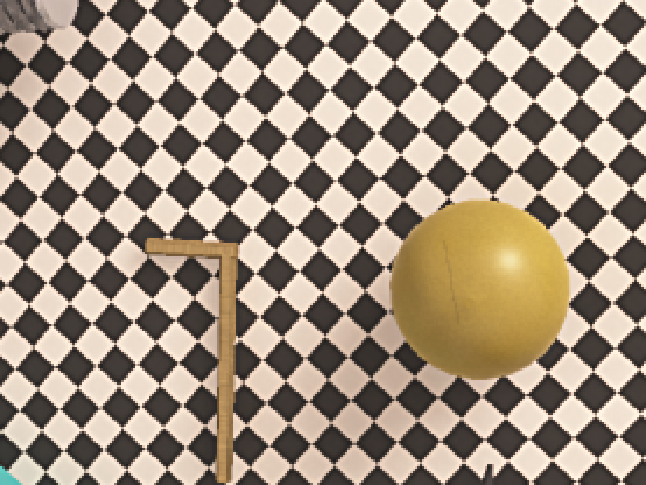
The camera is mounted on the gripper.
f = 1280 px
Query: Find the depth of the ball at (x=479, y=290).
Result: 28.0 cm
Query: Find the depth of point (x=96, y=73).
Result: 34.1 cm
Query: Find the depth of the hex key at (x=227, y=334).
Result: 33.6 cm
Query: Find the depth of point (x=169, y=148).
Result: 33.8 cm
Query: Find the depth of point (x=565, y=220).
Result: 31.6 cm
